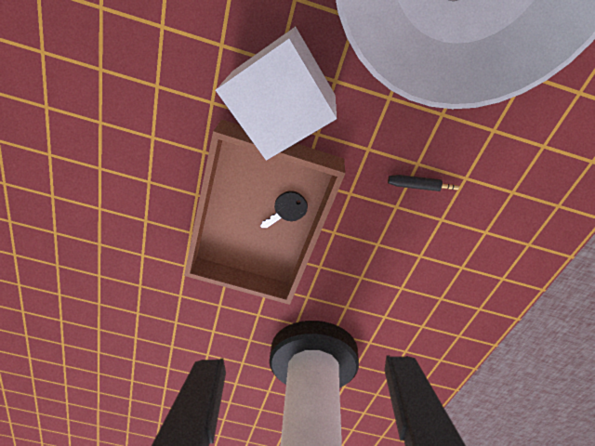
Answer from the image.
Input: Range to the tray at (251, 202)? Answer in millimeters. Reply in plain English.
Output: Looking through the camera, the tray at (251, 202) is about 315 millimeters away.
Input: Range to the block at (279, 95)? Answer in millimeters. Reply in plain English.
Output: Looking through the camera, the block at (279, 95) is about 222 millimeters away.
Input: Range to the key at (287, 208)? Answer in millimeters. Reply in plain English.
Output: Looking through the camera, the key at (287, 208) is about 312 millimeters away.
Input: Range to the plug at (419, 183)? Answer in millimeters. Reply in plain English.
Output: Looking through the camera, the plug at (419, 183) is about 291 millimeters away.
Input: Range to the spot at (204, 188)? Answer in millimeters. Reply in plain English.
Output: Looking through the camera, the spot at (204, 188) is about 286 millimeters away.
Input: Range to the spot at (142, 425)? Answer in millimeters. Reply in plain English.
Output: Looking through the camera, the spot at (142, 425) is about 510 millimeters away.
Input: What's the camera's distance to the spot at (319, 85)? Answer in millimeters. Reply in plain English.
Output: The camera sees the spot at (319, 85) at a depth of 224 millimeters.
